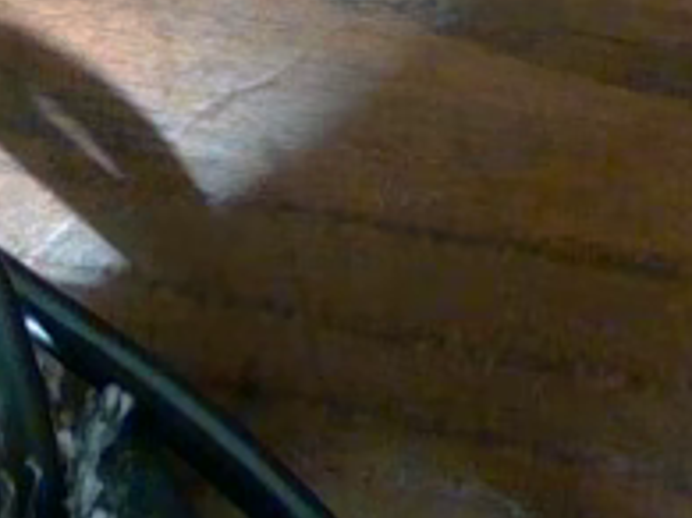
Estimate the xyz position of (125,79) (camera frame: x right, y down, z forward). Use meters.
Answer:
(-0.017, -0.014, 0.090)

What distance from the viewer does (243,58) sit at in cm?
8.8

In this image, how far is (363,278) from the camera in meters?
0.090

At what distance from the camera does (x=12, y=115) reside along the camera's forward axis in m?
0.094

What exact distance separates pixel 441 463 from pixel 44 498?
3.0 cm

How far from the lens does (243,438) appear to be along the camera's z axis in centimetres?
9.0

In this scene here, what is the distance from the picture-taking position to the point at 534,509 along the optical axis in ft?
0.301

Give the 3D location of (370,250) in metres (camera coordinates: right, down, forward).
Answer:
(0.001, -0.001, 0.089)

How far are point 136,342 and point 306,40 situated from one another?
1.14 inches

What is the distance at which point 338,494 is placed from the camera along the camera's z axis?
9.5cm

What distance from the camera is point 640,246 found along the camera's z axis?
0.279 ft

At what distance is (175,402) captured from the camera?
8.9cm

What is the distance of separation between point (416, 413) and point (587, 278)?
0.016 metres

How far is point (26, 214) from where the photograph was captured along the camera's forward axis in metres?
0.096

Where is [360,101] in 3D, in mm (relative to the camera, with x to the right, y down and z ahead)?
(1, -12, 87)
